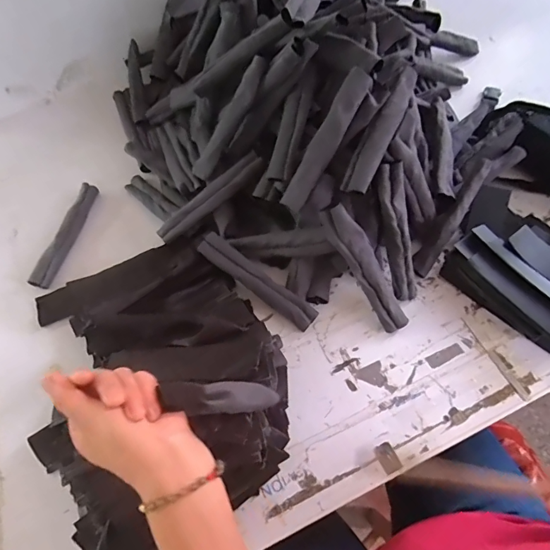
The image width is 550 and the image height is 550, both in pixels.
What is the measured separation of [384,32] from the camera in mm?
589

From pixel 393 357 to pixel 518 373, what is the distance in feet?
0.519

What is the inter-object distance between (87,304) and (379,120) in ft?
1.525

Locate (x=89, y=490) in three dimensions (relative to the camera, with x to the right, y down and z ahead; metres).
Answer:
(-0.184, 0.214, 0.415)

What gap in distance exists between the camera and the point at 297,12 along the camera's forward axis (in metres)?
0.529

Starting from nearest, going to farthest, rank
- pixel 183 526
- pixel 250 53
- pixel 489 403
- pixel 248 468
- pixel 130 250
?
pixel 183 526 → pixel 248 468 → pixel 489 403 → pixel 250 53 → pixel 130 250

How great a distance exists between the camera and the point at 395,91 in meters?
0.533

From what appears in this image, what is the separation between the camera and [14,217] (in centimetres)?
68.7

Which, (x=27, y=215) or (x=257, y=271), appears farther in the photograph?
(x=27, y=215)

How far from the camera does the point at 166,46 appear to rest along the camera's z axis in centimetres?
74.6

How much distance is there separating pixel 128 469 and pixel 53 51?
80.9 centimetres

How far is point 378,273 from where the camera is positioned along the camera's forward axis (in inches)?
21.92

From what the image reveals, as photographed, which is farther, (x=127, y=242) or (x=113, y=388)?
(x=127, y=242)

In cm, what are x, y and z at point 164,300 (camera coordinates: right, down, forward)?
(-14.6, 3.3, 55.6)

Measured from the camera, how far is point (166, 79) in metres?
0.756

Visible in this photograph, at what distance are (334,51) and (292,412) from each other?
1.568 feet

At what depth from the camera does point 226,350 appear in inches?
19.11

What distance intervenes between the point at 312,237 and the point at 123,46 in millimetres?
576

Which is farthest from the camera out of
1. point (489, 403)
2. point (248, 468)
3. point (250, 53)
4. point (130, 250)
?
point (130, 250)

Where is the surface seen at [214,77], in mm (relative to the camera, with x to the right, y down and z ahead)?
(-89, -291, 616)

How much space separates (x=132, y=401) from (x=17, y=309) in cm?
37.9

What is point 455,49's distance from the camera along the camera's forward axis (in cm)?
80.7
